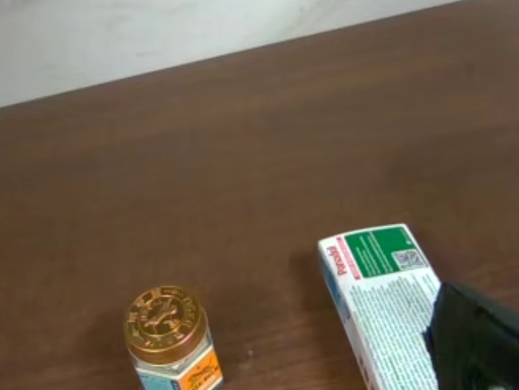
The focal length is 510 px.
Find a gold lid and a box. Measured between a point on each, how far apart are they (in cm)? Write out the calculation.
Gold lid: at (166, 318), depth ≈ 24.1 cm
Box: at (377, 270), depth ≈ 26.7 cm
Offset in the image plane ≈ 11.0 cm
Depth offset = 26.7 - 24.1 = 2.6 cm
Straight-line distance = sqrt(offset in the image plane^2 + depth offset^2) = sqrt(11.0^2 + 2.6^2) = 11.3 cm
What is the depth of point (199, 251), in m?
0.352
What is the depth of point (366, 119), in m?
0.444
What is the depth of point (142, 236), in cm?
37.8
